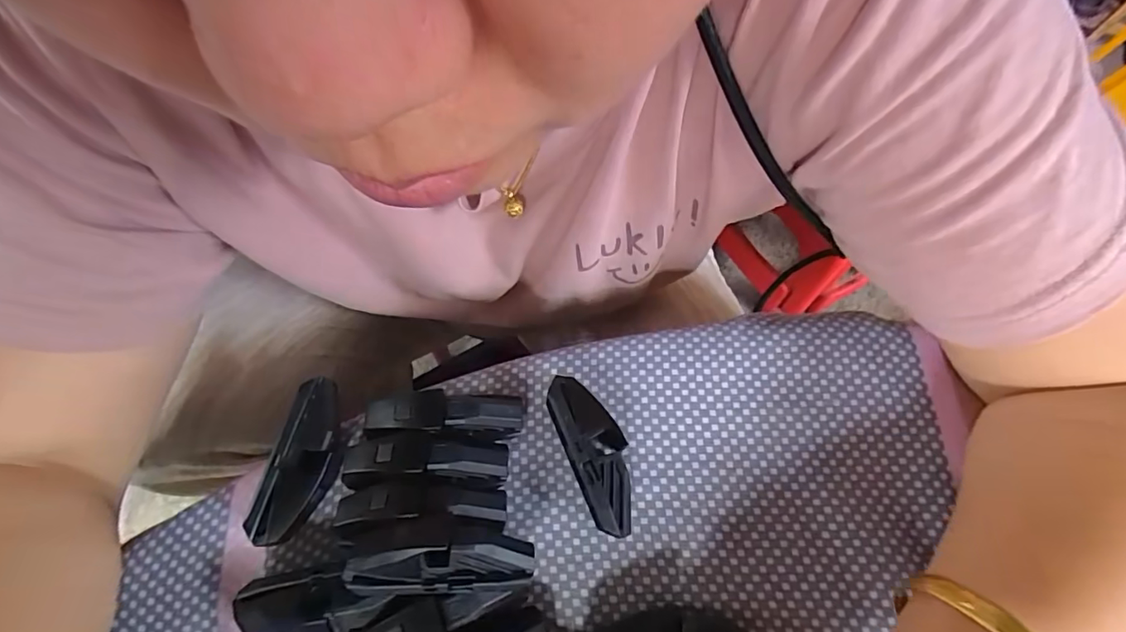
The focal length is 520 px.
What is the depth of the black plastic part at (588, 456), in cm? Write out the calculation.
Endpoints: (561, 375), (627, 536)
Actual span ~ 7.8 cm
Span in pixels = sqrt((627 - 561)**2 + (536 - 375)**2) = 174 px
Distance = focal length * actual span / span in pixels = 520 * 7.8 / 174 = 23.3 cm
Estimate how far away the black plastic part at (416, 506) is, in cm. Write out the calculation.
Endpoints: (335, 513), (506, 498)
Actual span ~ 7.3 cm
Span in pixels = sqrt((506 - 335)**2 + (513 - 498)**2) = 172 px
Distance = focal length * actual span / span in pixels = 520 * 7.3 / 172 = 22.1 cm
